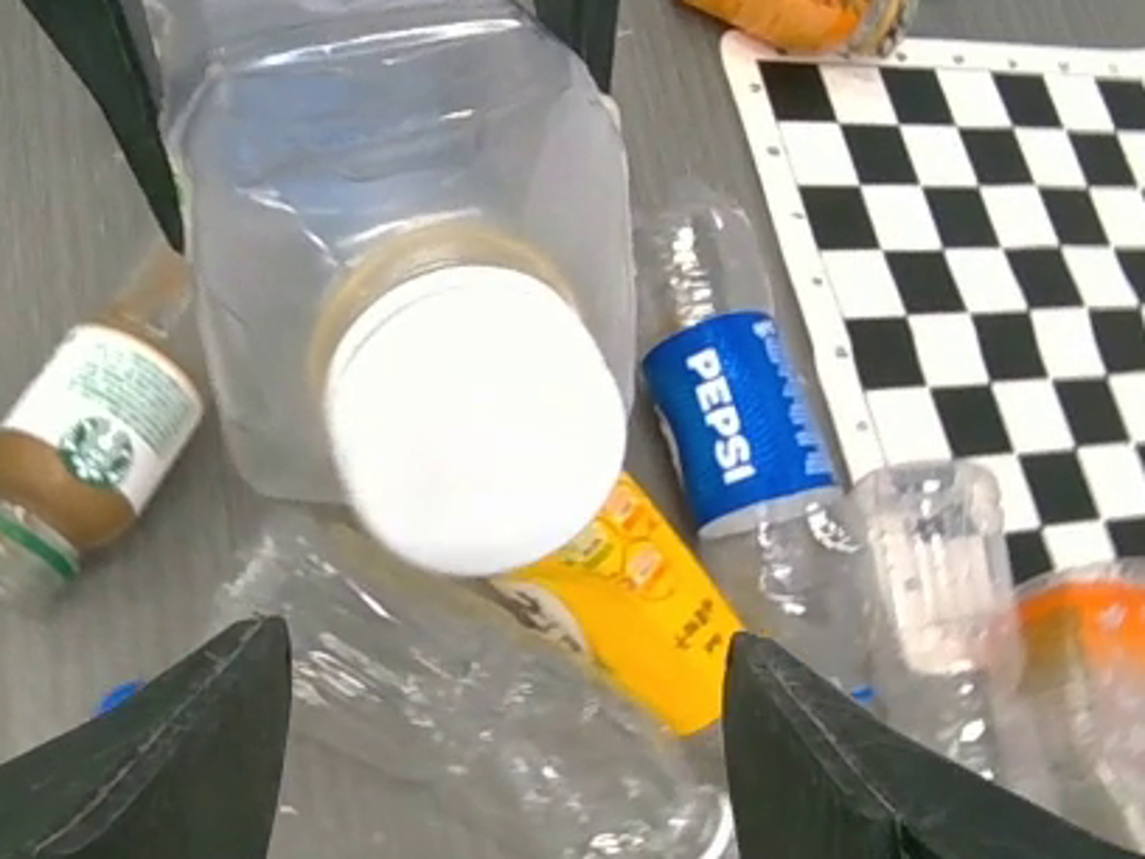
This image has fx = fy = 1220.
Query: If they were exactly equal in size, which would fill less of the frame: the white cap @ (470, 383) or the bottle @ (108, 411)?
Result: The bottle.
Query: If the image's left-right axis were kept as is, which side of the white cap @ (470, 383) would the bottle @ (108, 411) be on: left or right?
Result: Left.
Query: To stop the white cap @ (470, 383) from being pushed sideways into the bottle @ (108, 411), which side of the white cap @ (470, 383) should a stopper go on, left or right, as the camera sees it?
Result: Left.
